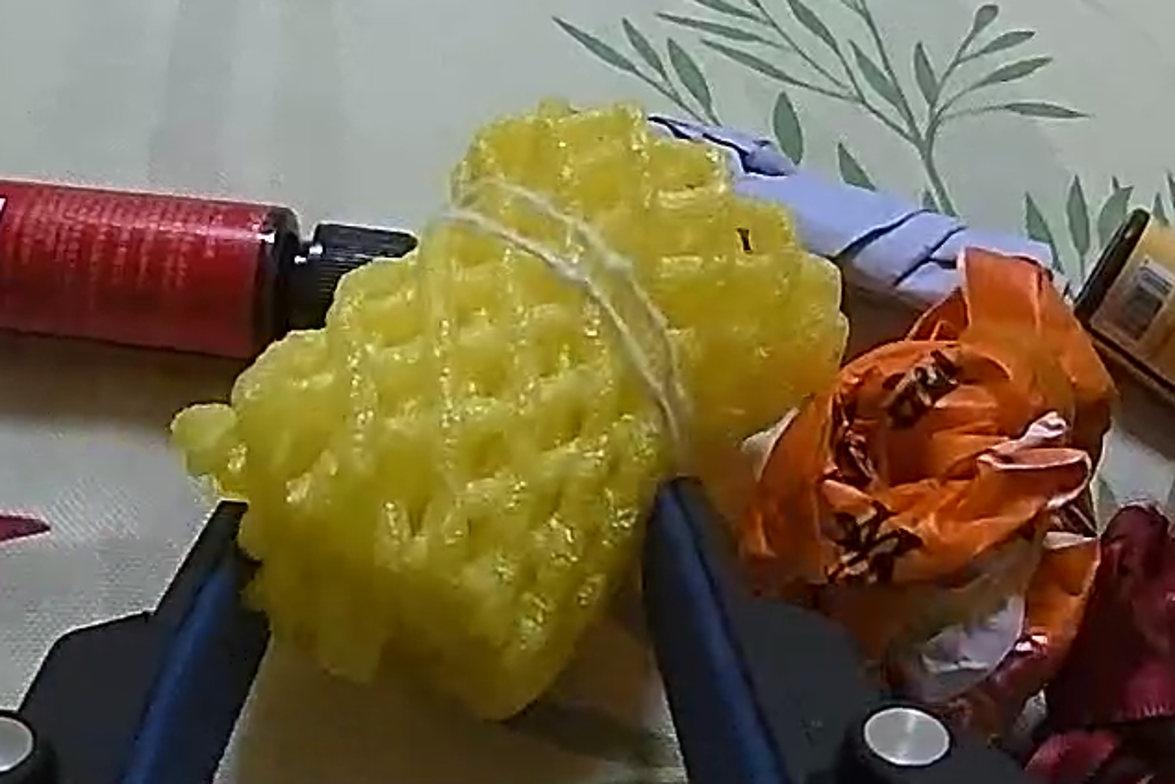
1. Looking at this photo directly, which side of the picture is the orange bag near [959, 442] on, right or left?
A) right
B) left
A
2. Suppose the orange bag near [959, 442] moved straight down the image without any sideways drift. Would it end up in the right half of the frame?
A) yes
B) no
A
